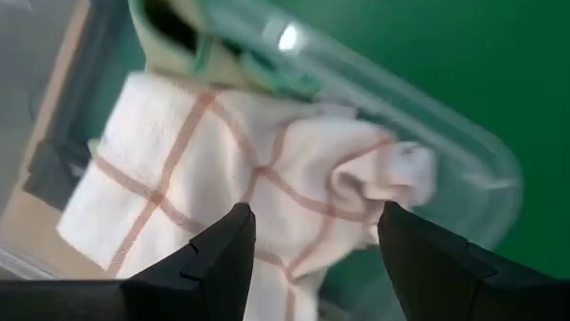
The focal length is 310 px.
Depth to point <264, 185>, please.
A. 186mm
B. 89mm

A

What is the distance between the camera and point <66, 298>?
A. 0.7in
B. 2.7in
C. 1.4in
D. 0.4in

C

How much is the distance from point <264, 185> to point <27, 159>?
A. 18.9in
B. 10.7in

B

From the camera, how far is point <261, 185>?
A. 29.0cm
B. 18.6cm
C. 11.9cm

B

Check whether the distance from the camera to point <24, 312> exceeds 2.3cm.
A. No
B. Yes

B

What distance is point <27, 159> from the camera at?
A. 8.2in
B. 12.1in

B

